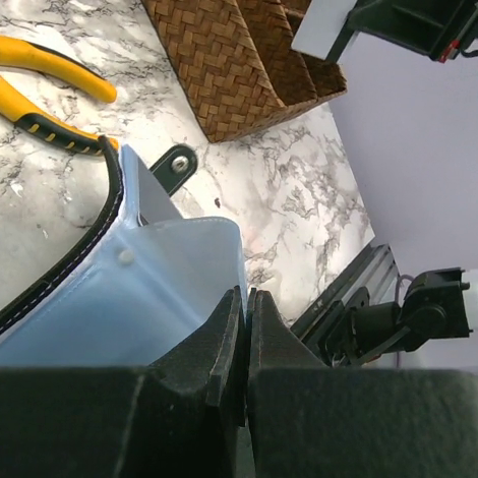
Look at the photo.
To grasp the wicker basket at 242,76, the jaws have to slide left.
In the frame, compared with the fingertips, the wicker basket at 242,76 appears higher.
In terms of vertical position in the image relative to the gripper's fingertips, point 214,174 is further up.
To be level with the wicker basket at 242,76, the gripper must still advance 23.6 cm.
